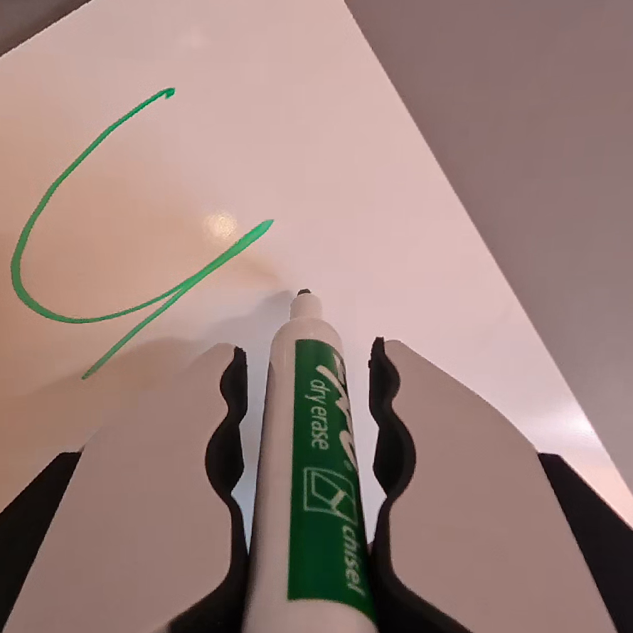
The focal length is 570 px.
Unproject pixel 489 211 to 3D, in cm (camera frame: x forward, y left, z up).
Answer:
(17.2, -5.0, 2.8)

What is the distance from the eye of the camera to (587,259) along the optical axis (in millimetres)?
171

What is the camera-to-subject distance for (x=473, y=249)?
17.1 cm

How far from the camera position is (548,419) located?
0.543ft

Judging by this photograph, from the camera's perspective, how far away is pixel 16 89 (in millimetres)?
175

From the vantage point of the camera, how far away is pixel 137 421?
99 mm

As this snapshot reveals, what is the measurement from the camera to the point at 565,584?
68mm

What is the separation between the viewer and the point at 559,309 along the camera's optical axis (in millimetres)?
169

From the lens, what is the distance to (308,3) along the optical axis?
0.178 meters

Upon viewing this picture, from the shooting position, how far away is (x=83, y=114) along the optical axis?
0.573 ft
